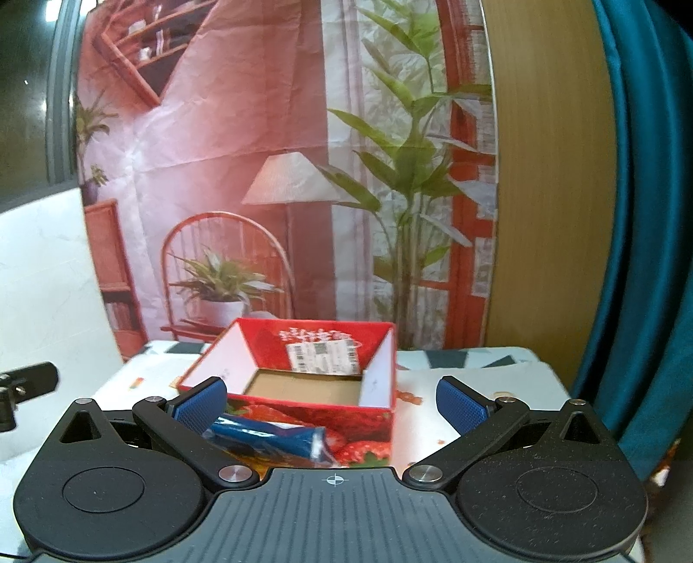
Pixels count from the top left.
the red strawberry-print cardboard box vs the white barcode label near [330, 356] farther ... the white barcode label
